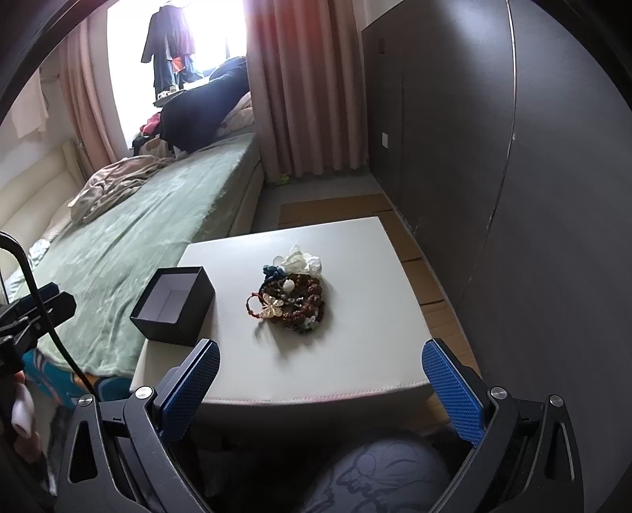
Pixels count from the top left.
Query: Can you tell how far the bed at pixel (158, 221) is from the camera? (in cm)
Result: 65.2
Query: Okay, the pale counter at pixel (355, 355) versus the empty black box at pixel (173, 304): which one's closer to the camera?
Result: pale counter
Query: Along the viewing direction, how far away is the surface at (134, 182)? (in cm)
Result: 103.8
